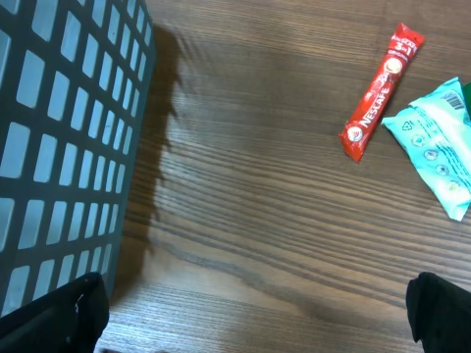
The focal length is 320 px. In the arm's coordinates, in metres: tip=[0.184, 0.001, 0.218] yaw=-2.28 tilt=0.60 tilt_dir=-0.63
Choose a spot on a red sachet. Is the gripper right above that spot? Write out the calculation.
Red sachet: pixel (408, 39)
Spot straight below the gripper: (272, 241)
Gap right in the picture ≈ 0.143 m
Gap up in the picture ≈ 0.212 m
Picture right, in the arm's axes = (cos(yaw), sin(yaw)) = (cos(-2.28), sin(-2.28)) = (-0.651, -0.759)
Picture up, in the arm's axes = (-sin(yaw), cos(yaw)) = (0.759, -0.651)
Move = gap right * picture right + gap up * picture up = 0.143 * (-0.651, -0.759) + 0.212 * (0.759, -0.651) = (0.068, -0.247) m
Target = tip + move = (0.184, 0.001) + (0.068, -0.247) = (0.252, -0.246) m
Distance to move = sqrt(0.068^2 + (-0.247)^2) = 0.256 m
Lined up (within 0.02 m)? 0.256 >= 0.02, so no
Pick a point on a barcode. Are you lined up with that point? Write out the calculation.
Barcode: pixel (451, 97)
Spot straight below the gripper: (272, 241)
Gap right in the picture ≈ 0.172 m
Gap up in the picture ≈ 0.139 m
Picture right, in the arm's axes = (cos(yaw), sin(yaw)) = (cos(-2.28), sin(-2.28)) = (-0.651, -0.759)
Picture up, in the arm's axes = (-sin(yaw), cos(yaw)) = (0.759, -0.651)
Move = gap right * picture right + gap up * picture up = 0.172 * (-0.651, -0.759) + 0.139 * (0.759, -0.651) = (-0.006, -0.221) m
Target = tip + move = (0.184, 0.001) + (-0.006, -0.221) = (0.178, -0.220) m
Distance to move = sqrt((-0.006)^2 + (-0.221)^2) = 0.221 m
Lined up (within 0.02 m)? 0.221 >= 0.02, so no
